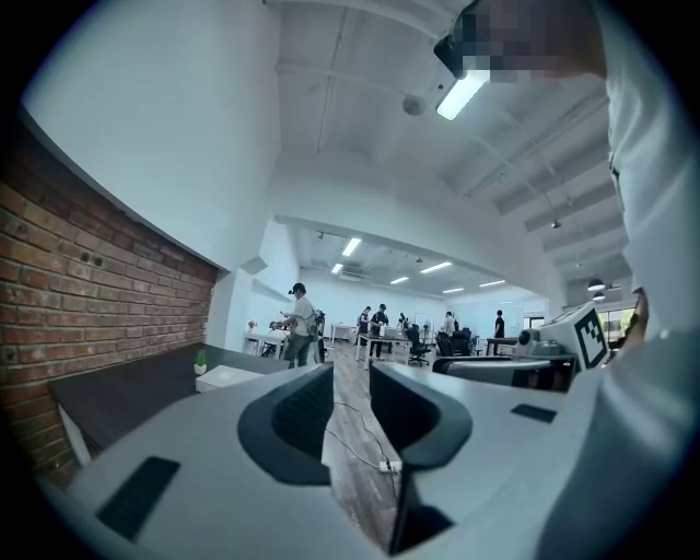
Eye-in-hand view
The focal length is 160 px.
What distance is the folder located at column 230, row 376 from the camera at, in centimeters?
Its depth is about 61.5 centimeters.
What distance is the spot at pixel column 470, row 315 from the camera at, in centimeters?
Its depth is about 426.9 centimeters.
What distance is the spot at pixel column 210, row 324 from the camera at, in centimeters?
Its depth is about 118.0 centimeters.
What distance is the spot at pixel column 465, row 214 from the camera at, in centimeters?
Its depth is about 229.9 centimeters.
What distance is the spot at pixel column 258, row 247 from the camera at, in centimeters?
Its depth is about 139.6 centimeters.
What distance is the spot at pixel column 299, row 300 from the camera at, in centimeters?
Its depth is about 226.3 centimeters.
